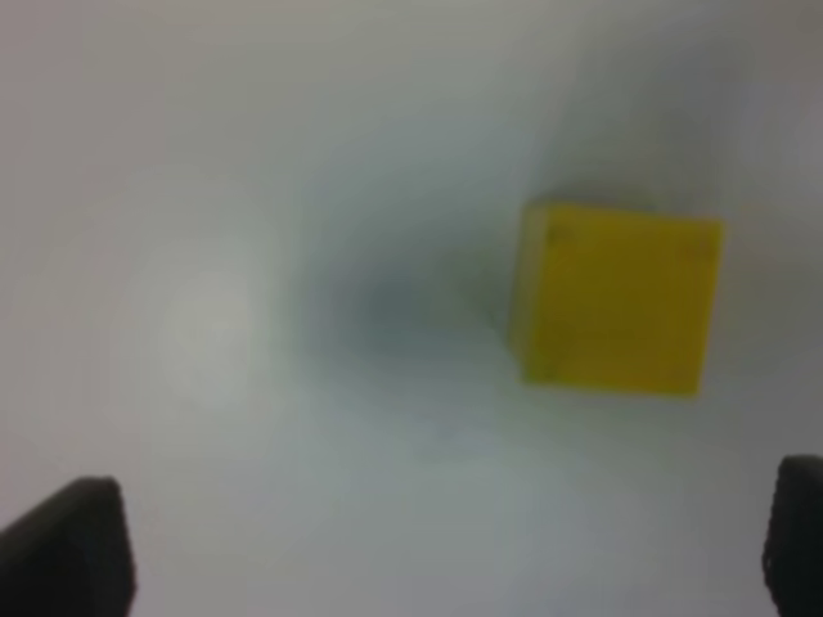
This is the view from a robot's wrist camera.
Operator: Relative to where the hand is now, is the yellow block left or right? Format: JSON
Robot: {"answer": "right"}
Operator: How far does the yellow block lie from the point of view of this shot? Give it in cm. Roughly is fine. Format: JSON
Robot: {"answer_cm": 17}
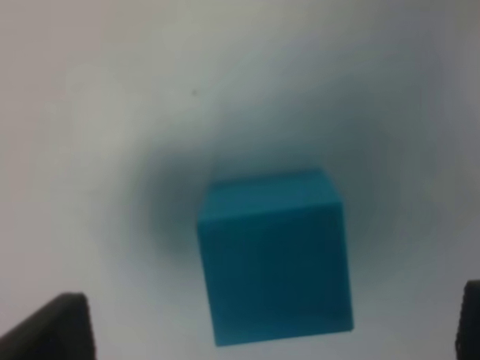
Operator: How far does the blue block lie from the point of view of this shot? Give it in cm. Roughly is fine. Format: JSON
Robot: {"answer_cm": 12}
